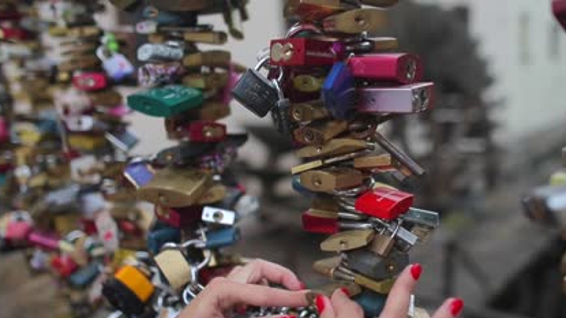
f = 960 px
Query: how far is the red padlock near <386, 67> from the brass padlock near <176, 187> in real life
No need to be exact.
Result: 0.20 meters
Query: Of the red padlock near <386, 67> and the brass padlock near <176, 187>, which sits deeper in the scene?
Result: the brass padlock
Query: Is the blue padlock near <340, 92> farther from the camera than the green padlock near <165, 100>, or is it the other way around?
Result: the green padlock
